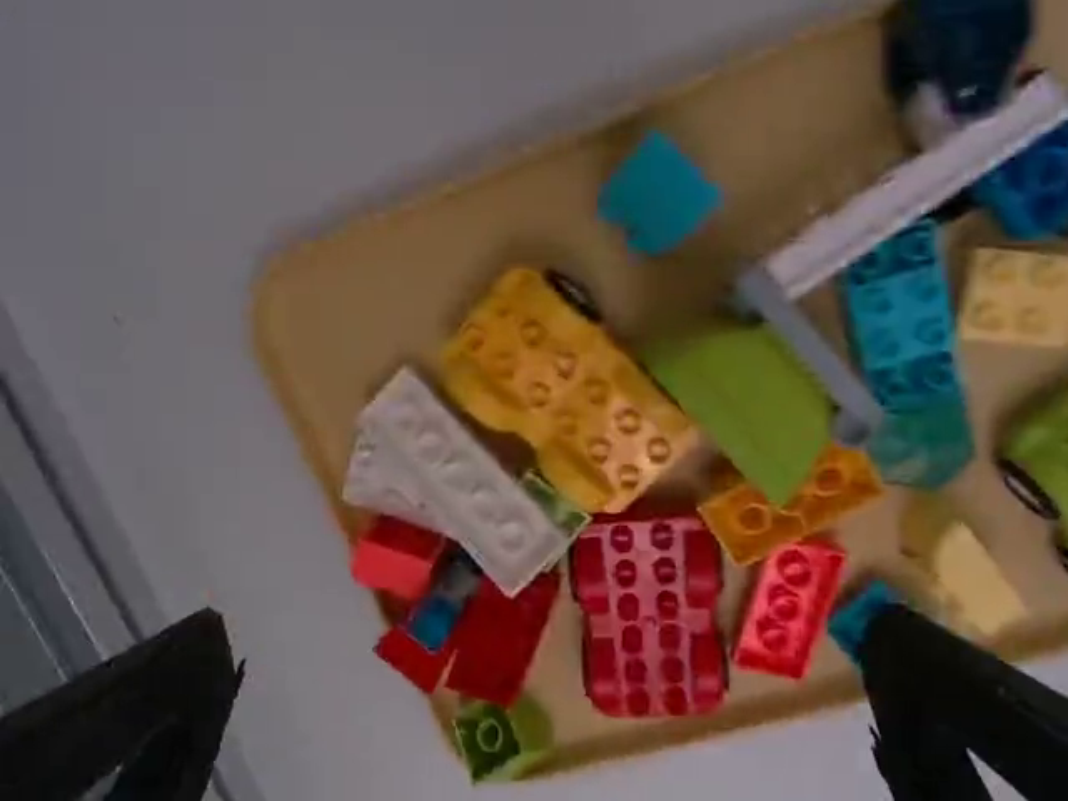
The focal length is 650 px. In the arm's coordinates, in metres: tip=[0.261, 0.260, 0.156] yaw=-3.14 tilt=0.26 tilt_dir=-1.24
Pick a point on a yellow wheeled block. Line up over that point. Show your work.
Yellow wheeled block: at (568, 392)
Spot straight below the gripper: (585, 409)
Error right in the image ≈ -0.006 m
Error up in the image ≈ 0.006 m
Image right, in the arm's axes = (cos(yaw), sin(yaw)) = (cos(-3.14), sin(-3.14)) = (-1.000, -0.002)
Image up, in the arm's axes = (-sin(yaw), cos(yaw)) = (0.002, -1.000)
Move = error right × image right + error up × image up = -0.006 × (-1.000, -0.002) + 0.006 × (0.002, -1.000) = (0.006, -0.006) m
New position = tip + move = (0.261, 0.260) + (0.006, -0.006) = (0.267, 0.254) m
Distance to move = √(0.006² + (-0.006)²) = 0.008 m
Lined up to begin with (within 0.02 m)? 0.008 < 0.02, so yes
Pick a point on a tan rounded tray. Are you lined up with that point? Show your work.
Tan rounded tray: at (359, 307)
Spot straight below the gripper: (585, 409)
Error right in the image ≈ -0.094 m
Error up in the image ≈ 0.037 m
Image right, in the arm's axes = (cos(yaw), sin(yaw)) = (cos(-3.14), sin(-3.14)) = (-1.000, -0.002)
Image up, in the arm's axes = (-sin(yaw), cos(yaw)) = (0.002, -1.000)
Move = error right × image right + error up × image up = -0.094 × (-1.000, -0.002) + 0.037 × (0.002, -1.000) = (0.094, -0.037) m
New position = tip + move = (0.261, 0.260) + (0.094, -0.037) = (0.355, 0.223) m
Distance to move = √(0.094² + (-0.037)²) = 0.101 m
Lined up (within 0.02 m)? 0.101 ≥ 0.02, so no
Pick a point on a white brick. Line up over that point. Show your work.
White brick: at (464, 481)
Spot straight below the gripper: (585, 409)
Error right in the image ≈ -0.047 m
Error up in the image ≈ -0.030 m
Image right, in the arm's axes = (cos(yaw), sin(yaw)) = (cos(-3.14), sin(-3.14)) = (-1.000, -0.002)
Image up, in the arm's axes = (-sin(yaw), cos(yaw)) = (0.002, -1.000)
Move = error right × image right + error up × image up = -0.047 × (-1.000, -0.002) + (-0.030) × (0.002, -1.000) = (0.047, 0.030) m
New position = tip + move = (0.261, 0.260) + (0.047, 0.030) = (0.308, 0.290) m
Distance to move = √(0.047² + 0.030²) = 0.056 m
Lined up to begin with (within 0.02 m)? 0.056 ≥ 0.02, so no
